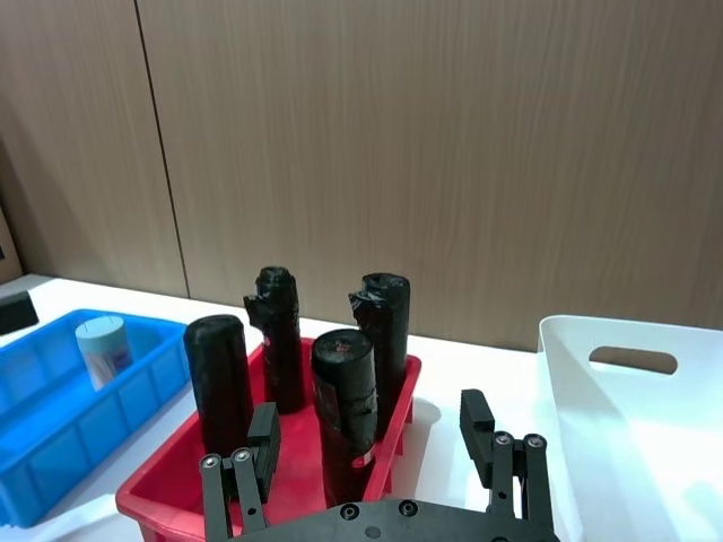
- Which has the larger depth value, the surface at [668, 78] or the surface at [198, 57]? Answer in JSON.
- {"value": "surface at [198, 57]"}
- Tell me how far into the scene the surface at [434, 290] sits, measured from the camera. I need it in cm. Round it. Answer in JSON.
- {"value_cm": 61}
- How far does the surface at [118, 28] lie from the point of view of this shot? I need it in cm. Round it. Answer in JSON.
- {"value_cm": 62}
